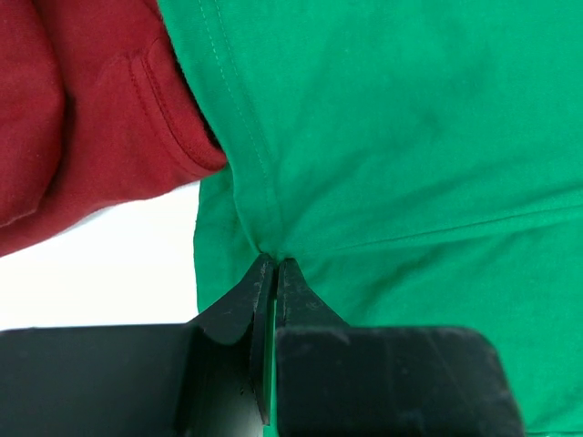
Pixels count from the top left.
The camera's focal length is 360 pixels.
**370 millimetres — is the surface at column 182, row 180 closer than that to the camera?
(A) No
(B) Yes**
(B) Yes

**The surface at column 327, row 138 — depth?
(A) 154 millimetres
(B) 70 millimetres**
(A) 154 millimetres

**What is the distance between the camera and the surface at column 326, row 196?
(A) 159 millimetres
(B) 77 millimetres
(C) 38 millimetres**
(A) 159 millimetres

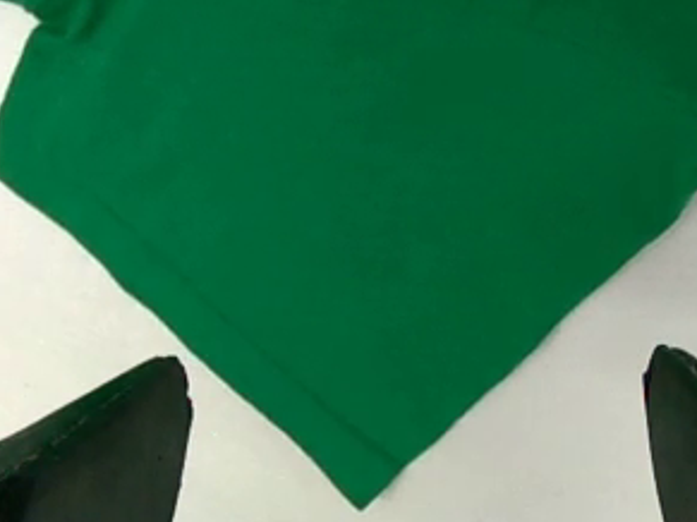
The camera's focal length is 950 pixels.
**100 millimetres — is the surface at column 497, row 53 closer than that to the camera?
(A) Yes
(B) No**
(B) No

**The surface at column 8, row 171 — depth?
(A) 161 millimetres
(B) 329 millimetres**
(B) 329 millimetres

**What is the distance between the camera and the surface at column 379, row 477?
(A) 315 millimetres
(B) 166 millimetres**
(A) 315 millimetres

